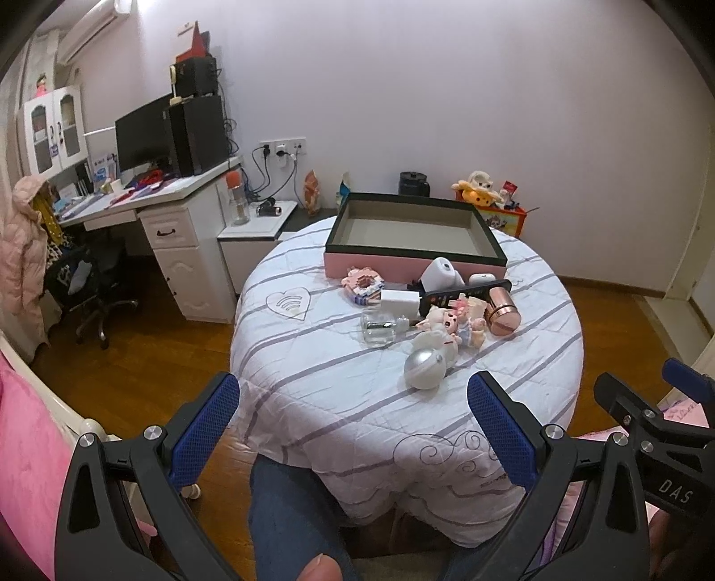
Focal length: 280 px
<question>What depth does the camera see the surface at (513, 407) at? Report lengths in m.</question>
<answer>0.077</answer>
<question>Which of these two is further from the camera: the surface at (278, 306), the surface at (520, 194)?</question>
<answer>surface at (520, 194)</answer>
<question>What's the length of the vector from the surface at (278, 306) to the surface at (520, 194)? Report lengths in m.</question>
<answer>1.477</answer>
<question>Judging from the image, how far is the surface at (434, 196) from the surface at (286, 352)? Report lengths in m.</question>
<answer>1.286</answer>
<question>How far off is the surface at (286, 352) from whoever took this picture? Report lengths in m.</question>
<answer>0.322</answer>
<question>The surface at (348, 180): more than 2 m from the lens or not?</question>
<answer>no</answer>
